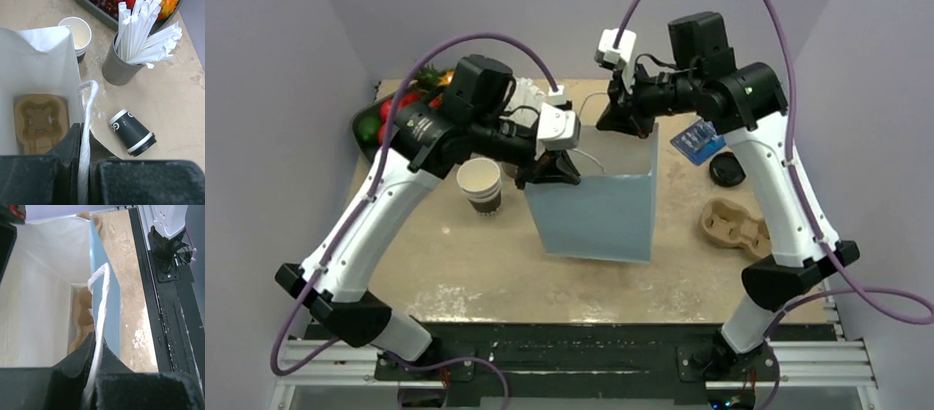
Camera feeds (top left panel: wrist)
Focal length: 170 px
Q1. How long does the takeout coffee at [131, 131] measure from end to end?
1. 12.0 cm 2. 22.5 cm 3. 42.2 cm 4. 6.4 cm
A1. 1

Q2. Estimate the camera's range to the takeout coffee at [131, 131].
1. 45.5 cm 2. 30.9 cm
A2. 1

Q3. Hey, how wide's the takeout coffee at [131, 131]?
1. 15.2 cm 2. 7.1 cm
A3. 2

